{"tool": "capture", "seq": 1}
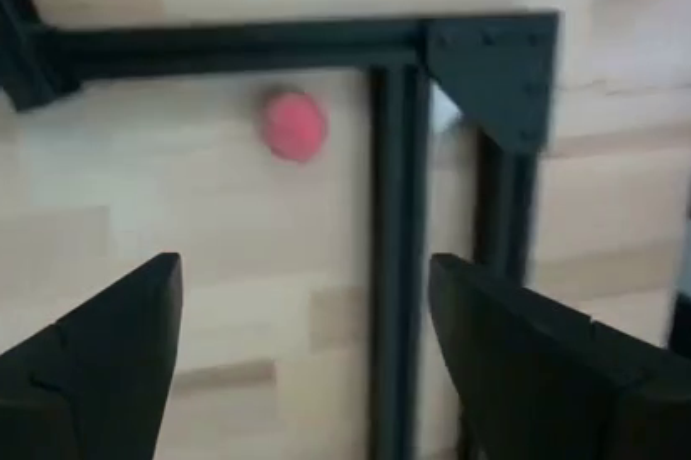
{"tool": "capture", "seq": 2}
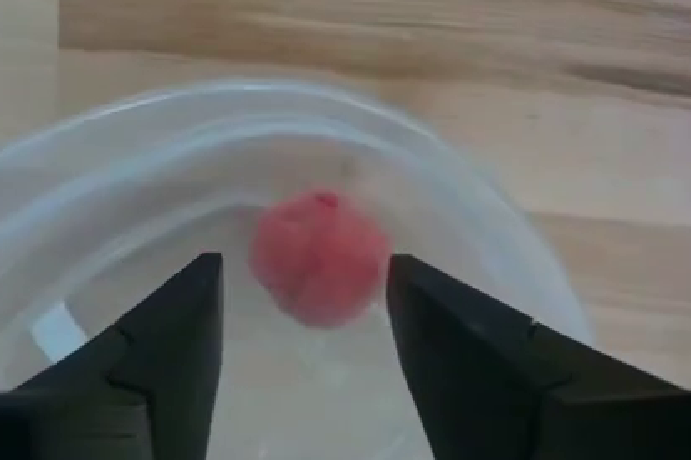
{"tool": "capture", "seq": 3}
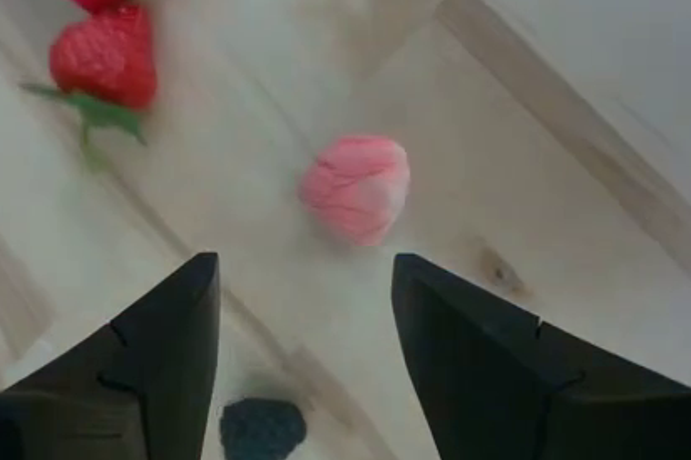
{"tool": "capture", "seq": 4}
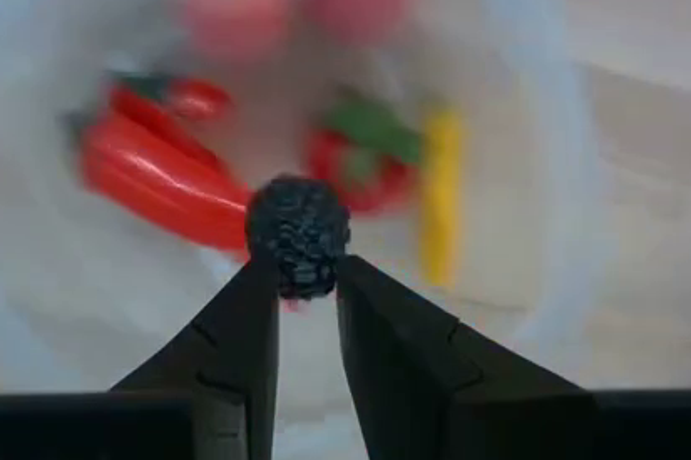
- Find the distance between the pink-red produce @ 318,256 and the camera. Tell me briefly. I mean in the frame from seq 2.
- Maybe 13.7 cm.
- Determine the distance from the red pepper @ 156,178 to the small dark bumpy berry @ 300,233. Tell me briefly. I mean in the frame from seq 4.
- Just about 5.8 cm.
